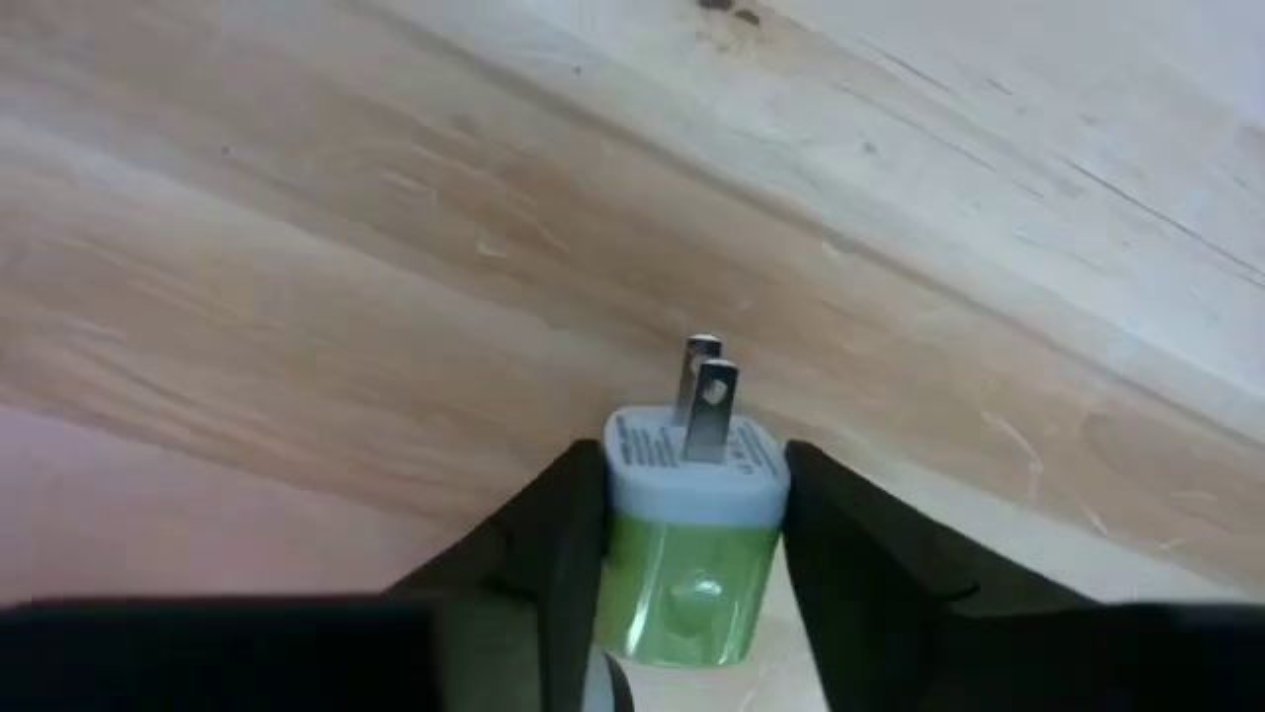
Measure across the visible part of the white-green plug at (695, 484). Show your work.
True size ~ 5.2 cm
Opposite edges: (688, 665), (701, 335)
Size in pixels = sqrt((701 - 688)**2 + (665 - 335)**2) = 330 px
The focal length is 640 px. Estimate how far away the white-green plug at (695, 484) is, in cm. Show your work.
Distance from the camera = focal length * true size / size in pixels = 640 * 5.2 / 330 = 10.1 cm
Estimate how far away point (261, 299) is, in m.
0.102
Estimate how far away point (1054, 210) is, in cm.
12.3
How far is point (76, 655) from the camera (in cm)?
3.5
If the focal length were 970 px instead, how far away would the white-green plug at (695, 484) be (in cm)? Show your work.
Distance from the camera = focal length * true size / size in pixels = 970 * 5.2 / 330 = 15.3 cm
